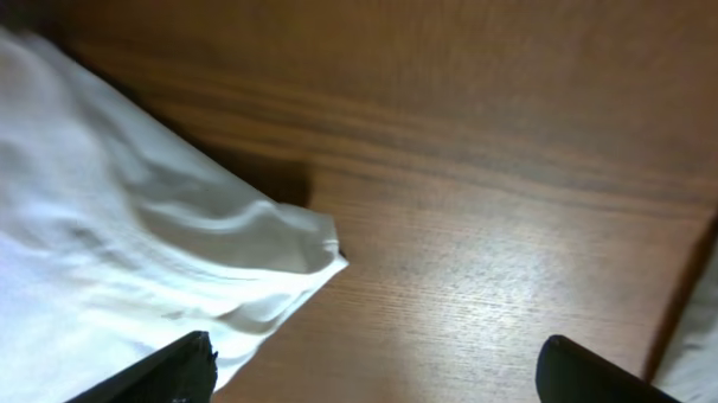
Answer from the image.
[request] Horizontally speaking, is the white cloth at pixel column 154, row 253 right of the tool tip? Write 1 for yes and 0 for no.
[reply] 0
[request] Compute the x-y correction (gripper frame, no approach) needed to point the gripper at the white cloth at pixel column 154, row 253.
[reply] left by 11.2 cm; down by 2.8 cm
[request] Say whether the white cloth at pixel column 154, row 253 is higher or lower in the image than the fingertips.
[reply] higher
